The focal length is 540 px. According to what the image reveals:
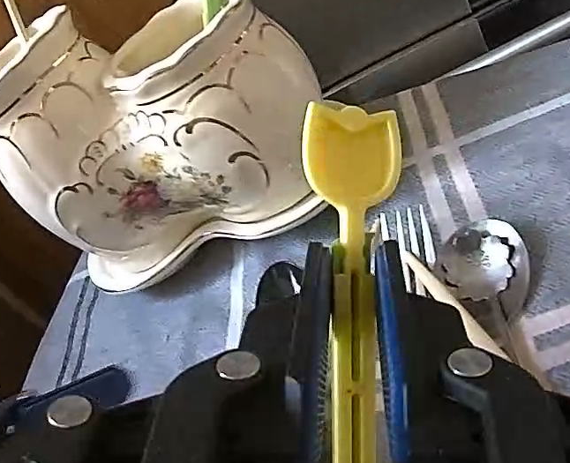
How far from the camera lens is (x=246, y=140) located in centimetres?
23.2

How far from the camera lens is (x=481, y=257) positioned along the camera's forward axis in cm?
20.8

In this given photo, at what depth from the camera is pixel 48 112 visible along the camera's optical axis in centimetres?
23.2

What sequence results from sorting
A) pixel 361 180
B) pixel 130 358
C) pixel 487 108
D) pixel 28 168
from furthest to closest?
1. pixel 130 358
2. pixel 487 108
3. pixel 28 168
4. pixel 361 180

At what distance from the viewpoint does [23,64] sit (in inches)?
8.60

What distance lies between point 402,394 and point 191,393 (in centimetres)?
3.2

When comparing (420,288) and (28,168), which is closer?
(420,288)

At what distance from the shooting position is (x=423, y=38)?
0.500m

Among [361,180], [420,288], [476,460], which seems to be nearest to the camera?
[476,460]

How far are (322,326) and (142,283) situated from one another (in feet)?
0.708

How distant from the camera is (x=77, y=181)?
24.8 centimetres

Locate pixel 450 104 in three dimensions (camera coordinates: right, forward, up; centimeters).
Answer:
(9.3, 28.8, 7.0)

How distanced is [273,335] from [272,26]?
186 millimetres

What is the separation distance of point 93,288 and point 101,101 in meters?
0.158

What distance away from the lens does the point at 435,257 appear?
9.11 inches

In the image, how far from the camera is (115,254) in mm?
290

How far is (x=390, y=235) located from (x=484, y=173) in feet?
0.177

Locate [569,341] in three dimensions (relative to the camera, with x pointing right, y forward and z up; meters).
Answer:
(0.100, 0.174, -0.044)

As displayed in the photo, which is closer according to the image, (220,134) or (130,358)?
(220,134)

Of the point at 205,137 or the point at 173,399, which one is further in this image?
the point at 205,137

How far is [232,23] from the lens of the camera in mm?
217

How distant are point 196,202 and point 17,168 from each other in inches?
3.64

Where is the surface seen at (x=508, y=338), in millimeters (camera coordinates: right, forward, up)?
(82, 189, -43)
